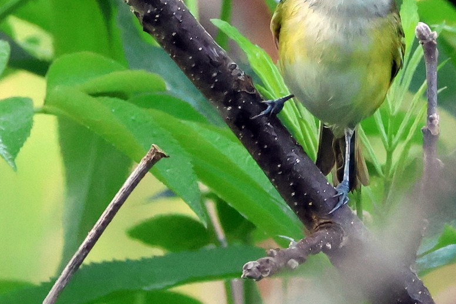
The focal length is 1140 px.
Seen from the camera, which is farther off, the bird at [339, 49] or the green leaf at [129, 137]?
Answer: the bird
